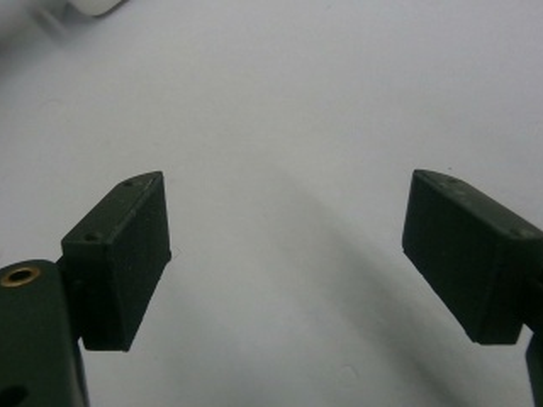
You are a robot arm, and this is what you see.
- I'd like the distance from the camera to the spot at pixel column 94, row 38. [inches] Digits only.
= 11.8
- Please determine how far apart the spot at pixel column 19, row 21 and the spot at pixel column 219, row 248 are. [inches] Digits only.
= 15.2
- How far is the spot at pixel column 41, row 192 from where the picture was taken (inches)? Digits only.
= 8.5
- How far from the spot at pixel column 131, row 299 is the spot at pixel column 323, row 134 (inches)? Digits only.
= 5.0
